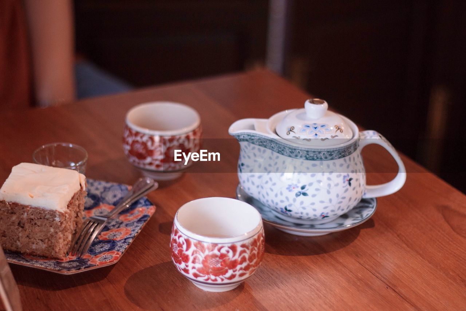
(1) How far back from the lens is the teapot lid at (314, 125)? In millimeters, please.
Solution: approximately 726 mm
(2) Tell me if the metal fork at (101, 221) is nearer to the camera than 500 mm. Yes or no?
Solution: no
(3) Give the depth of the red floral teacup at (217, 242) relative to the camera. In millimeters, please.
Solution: approximately 648 mm
